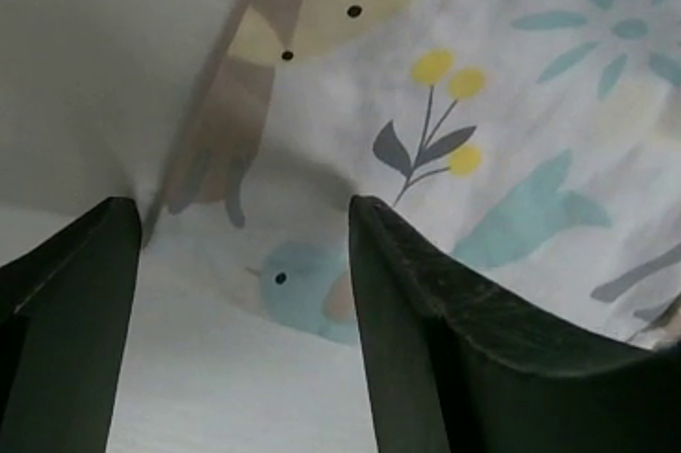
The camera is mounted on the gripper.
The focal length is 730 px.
Is the separation between the cloth at (561, 34) and the tool tip below 14 cm? Reply YES or NO. YES
